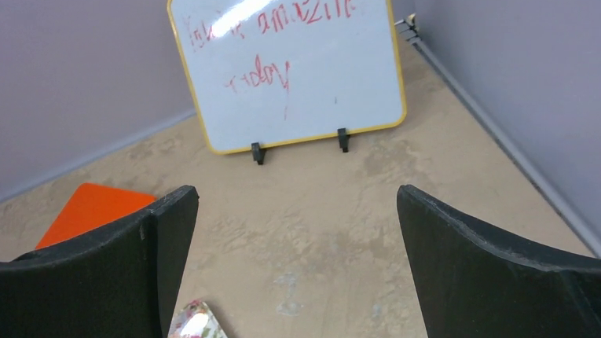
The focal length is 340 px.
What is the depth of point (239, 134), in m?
0.589
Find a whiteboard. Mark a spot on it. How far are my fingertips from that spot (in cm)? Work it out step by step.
Where the fingertips would meet: at (296, 192), depth ≈ 15.0 cm
Whiteboard: at (283, 25), depth ≈ 51.7 cm
Ahead = object depth − fingertip depth = 51.7 − 15.0 = 36.7 cm
Right of the fingertips ≈ -2.4 cm
Down from the fingertips ≈ -21.5 cm
Straight-line distance = √(ahead² + right² + down²) = √(36.7² + (-2.4)² + (-21.5)²) = 42.6 cm
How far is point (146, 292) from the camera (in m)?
0.100
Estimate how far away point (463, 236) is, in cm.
9.0
